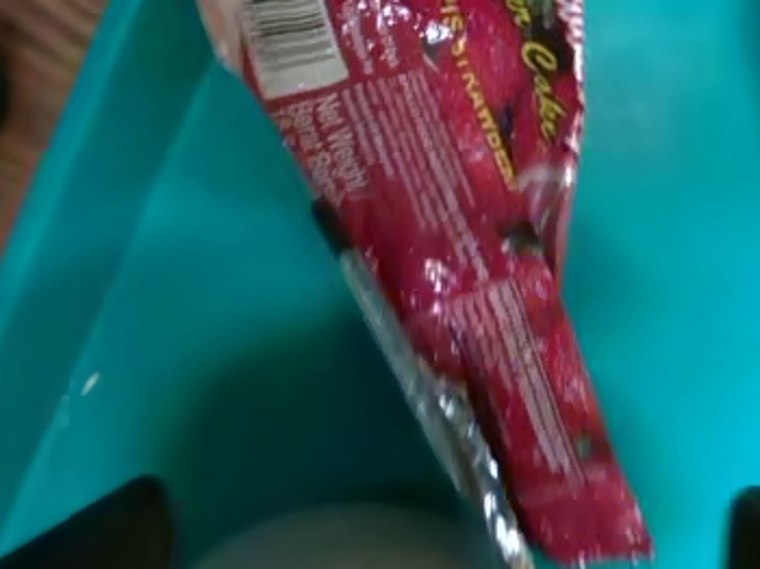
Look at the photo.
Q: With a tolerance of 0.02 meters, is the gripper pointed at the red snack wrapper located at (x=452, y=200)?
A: No.
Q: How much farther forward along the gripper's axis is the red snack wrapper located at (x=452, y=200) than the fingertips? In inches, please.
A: About 1.3 inches.
